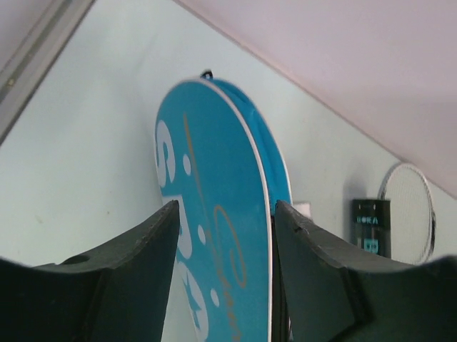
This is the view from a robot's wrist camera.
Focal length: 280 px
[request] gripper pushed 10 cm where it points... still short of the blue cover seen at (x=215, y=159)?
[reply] Nope
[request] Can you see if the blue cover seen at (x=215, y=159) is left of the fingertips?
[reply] Yep
